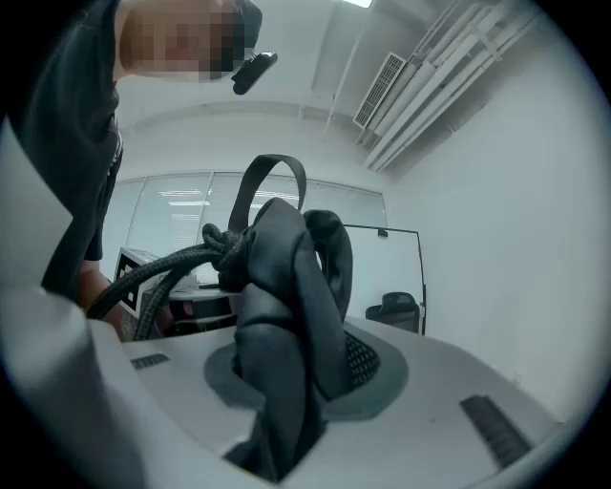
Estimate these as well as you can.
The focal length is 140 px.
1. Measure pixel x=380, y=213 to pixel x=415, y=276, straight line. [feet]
3.0 ft
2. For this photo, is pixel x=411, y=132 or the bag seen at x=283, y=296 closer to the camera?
The bag seen at x=283, y=296
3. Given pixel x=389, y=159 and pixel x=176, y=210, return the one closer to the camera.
Pixel x=176, y=210
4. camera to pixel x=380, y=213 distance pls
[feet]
5.9 ft
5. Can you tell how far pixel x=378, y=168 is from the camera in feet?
6.1 ft
